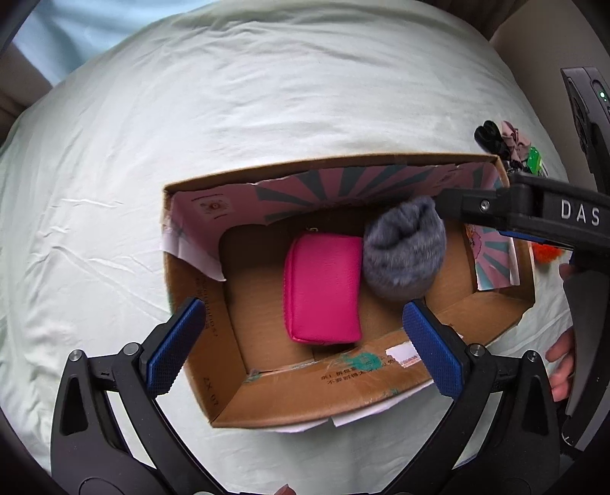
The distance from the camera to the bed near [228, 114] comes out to 24.6 centimeters.
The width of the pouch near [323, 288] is 6.2 centimeters.
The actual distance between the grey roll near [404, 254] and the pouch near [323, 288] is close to 6.9 centimeters.
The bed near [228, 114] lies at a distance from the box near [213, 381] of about 27.8 centimeters.
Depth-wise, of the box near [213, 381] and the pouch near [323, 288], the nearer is the box.
